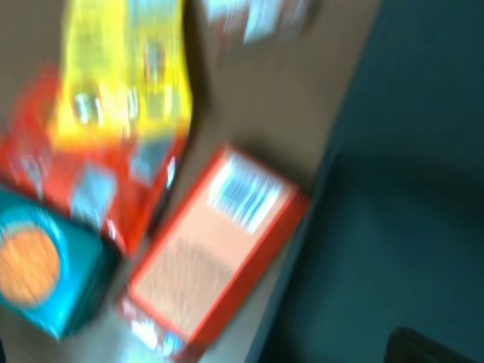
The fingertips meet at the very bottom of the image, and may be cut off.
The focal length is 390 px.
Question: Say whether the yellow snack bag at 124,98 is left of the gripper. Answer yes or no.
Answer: yes

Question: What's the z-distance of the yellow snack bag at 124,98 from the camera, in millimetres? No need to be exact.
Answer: 307 mm

